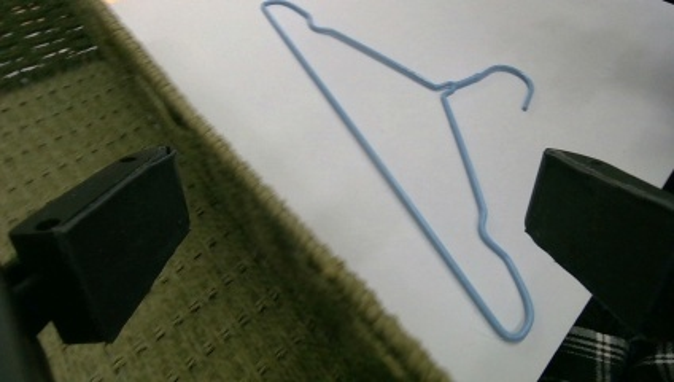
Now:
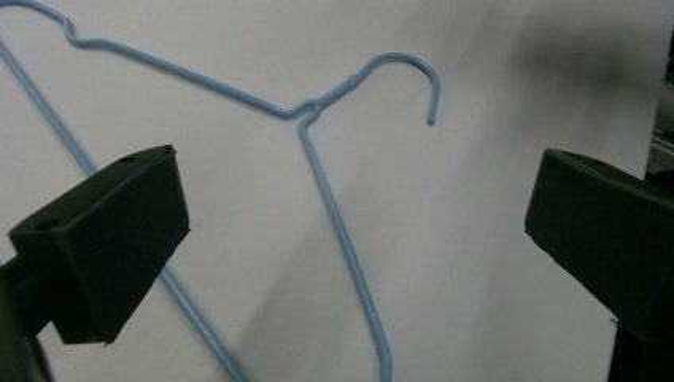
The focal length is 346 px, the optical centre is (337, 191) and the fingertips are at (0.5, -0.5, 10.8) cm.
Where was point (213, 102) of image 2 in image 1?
[391, 74]
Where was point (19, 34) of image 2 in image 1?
[283, 19]
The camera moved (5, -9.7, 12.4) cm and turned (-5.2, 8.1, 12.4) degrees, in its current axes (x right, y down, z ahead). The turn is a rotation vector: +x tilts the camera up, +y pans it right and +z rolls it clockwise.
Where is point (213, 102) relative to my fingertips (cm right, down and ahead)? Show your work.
Same point in image 1: (391, 74)
Lens distortion: small
Without the rotation = (391, 74) rotated by (5.2, -8.1, -12.4) degrees = (313, 35)
Disparity in x = 313 − 213 = 100 px
Pixels from centre = 313 − 337 = -24 px
Depth = (focal length × move right − pixels from centre × move ahead) ÷ disparity = (346 × 5 − (-24) × 12.4) ÷ 100 = (1730 − (-297.6)) ÷ 100 = 2027.6 ÷ 100 = 20.3 cm
Right of the camera = (x − centre x) × depth ÷ focal length = (213 − 337) × 20.3 ÷ 346 = -7.3 cm
Down from the camera = (y − centre y) × depth ÷ focal length = (102 − 191) × 20.3 ÷ 346 = -5.2 cm
Offset = (right, down, depth) − fingertips = (-7.3, -5.2, 20.3) − (0.5, -0.5, 10.8) = (-7.8, -4.7, 9.5) cm
Would closing now pinch that exact spot? no
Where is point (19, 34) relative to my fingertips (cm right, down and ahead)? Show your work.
Same point in image 1: (283, 19)
Lens distortion: small
Without the rotation = (283, 19) rotated by (5.2, -8.1, -12.4) degrees = (184, -7)
Disparity in x = 184 − 19 = 165 px
Pixels from centre = 184 − 337 = -153 px
Depth = (focal length × move right − pixels from centre × move ahead) ÷ disparity = (346 × 5 − (-153) × 12.4) ÷ 165 = (1730 − (-1897.2)) ÷ 165 = 3627.2 ÷ 165 = 22.0 cm
Right of the camera = (x − centre x) × depth ÷ focal length = (19 − 337) × 22.0 ÷ 346 = -20.2 cm
Down from the camera = (y − centre y) × depth ÷ focal length = (34 − 191) × 22.0 ÷ 346 = -10.0 cm
Offset = (right, down, depth) − fingertips = (-20.2, -10.0, 22.0) − (0.5, -0.5, 10.8) = (-20.7, -9.5, 11.2) cm
Would closing now pinch that exact spot? no
